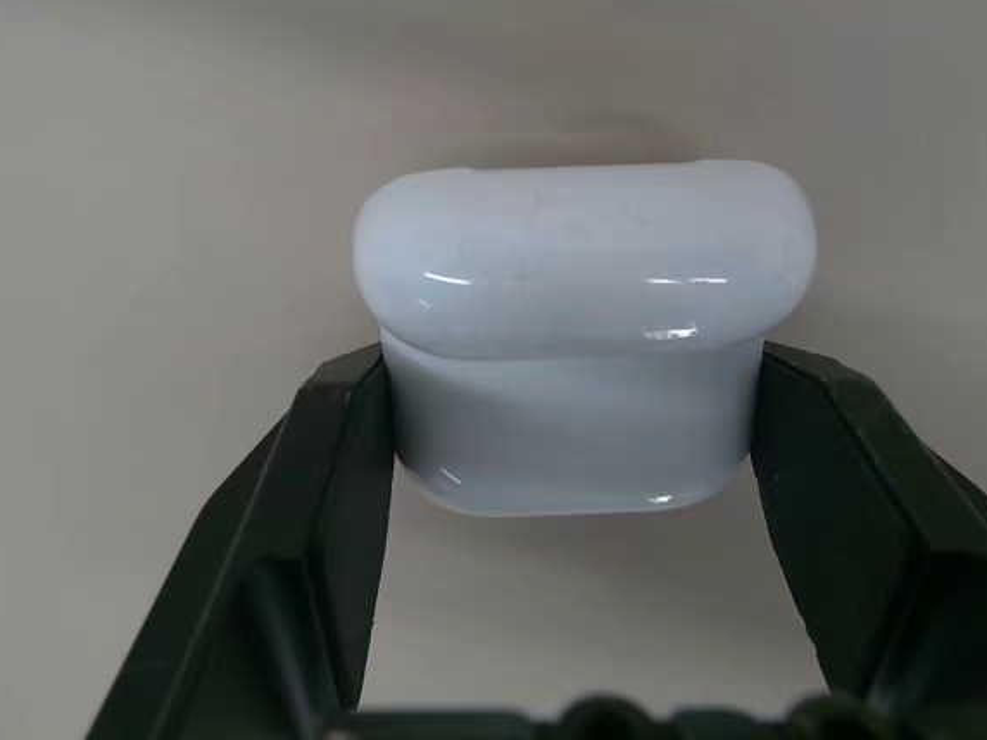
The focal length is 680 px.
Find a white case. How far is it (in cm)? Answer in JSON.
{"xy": [578, 333], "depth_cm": 7.7}
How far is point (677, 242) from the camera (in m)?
0.075
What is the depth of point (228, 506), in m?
0.066
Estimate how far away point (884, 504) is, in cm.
6.4
